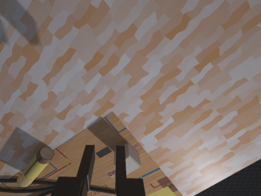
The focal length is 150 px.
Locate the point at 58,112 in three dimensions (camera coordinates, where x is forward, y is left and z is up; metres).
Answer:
(0.180, 0.094, -0.018)

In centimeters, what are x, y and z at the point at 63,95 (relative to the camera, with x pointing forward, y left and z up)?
(17.2, 8.3, 0.3)

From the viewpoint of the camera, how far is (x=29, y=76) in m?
0.16

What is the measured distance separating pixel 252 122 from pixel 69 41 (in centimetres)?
24.8

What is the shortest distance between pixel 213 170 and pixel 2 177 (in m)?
0.34

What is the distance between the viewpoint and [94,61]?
16.0 centimetres

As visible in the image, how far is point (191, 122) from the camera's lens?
7.88 inches

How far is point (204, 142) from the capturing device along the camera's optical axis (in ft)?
0.71

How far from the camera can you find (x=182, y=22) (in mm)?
152

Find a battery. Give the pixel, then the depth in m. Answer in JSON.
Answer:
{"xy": [35, 166], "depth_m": 0.186}

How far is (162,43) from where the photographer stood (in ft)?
0.52

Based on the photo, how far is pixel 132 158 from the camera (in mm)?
186

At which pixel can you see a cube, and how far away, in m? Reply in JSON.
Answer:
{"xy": [130, 158], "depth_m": 0.185}

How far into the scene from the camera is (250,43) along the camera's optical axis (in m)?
0.17
